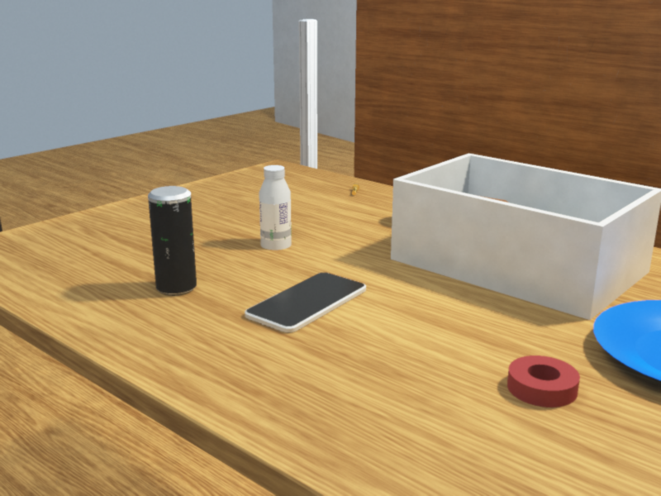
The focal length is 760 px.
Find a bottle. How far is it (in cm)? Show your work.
Position in the image: (275, 210)
Edges: (274, 165), (275, 249)
Size in the image = √((275 - 274)² + (249 - 165)²) = 84 px
Actual size ≈ 12.5 cm
Depth = focal length × actual size / size in the image = 760 × 12.5 / 84 = 113.1 cm
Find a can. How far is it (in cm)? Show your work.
Position in the image: (173, 240)
Edges: (168, 186), (178, 294)
Size in the image = √((178 - 168)² + (294 - 186)²) = 108 px
Actual size ≈ 13.9 cm
Depth = focal length × actual size / size in the image = 760 × 13.9 / 108 = 97.8 cm
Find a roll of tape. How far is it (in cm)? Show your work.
Position in the image: (552, 384)
Edges: (508, 376), (578, 386)
Size in the image = √((578 - 508)² + (386 - 376)²) = 71 px
Actual size ≈ 6.7 cm
Depth = focal length × actual size / size in the image = 760 × 6.7 / 71 = 71.7 cm
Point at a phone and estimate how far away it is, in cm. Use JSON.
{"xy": [305, 302], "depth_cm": 94.1}
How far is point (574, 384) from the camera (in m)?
0.739
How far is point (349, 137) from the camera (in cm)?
559.8
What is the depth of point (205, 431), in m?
0.705
